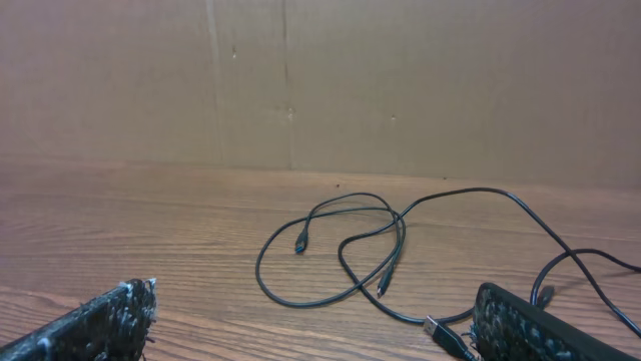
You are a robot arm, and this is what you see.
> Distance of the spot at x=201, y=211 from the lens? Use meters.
0.518
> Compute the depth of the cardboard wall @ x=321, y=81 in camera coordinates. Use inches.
22.9
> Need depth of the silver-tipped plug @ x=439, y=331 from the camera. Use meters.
0.293
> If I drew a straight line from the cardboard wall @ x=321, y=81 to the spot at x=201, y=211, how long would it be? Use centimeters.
30.2
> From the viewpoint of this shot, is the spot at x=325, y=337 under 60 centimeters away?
yes
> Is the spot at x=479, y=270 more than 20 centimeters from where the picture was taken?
yes
